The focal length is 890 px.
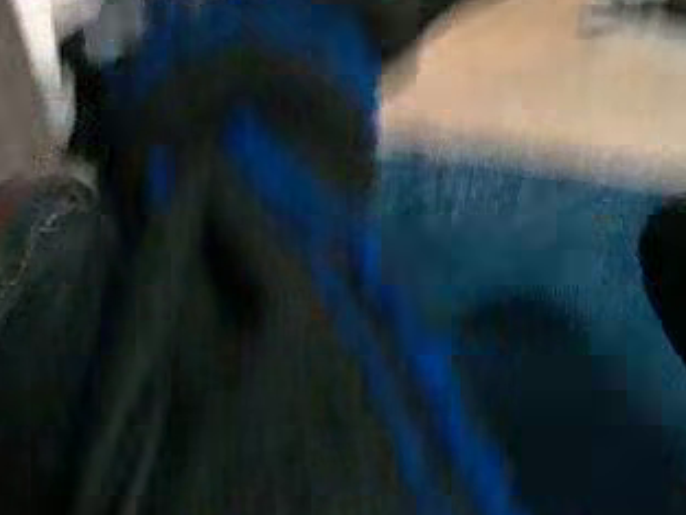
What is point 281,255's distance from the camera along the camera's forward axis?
0.10 m

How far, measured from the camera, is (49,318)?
3.12 inches

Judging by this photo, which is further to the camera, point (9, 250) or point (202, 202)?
point (202, 202)

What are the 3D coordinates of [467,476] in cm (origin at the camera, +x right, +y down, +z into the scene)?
(1.2, 2.1, 8.9)

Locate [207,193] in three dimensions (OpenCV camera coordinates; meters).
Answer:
(-0.016, -0.008, 0.105)

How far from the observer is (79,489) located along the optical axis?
0.08m

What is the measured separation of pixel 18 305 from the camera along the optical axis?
7.4 cm

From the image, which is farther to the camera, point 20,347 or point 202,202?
point 202,202

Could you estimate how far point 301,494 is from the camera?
0.08 m

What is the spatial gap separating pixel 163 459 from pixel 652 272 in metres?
0.06

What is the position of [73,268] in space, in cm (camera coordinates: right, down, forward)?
(-2.7, 0.1, 8.8)

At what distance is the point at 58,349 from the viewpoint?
8.1 centimetres

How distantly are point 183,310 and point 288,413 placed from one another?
0.02 meters

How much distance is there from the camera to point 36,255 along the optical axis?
8.1 cm

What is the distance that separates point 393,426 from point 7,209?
0.143 ft

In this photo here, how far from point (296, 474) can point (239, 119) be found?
52 millimetres

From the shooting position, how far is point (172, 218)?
4.04 inches

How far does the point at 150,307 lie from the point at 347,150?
0.04 m

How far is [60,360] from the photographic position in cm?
8.1
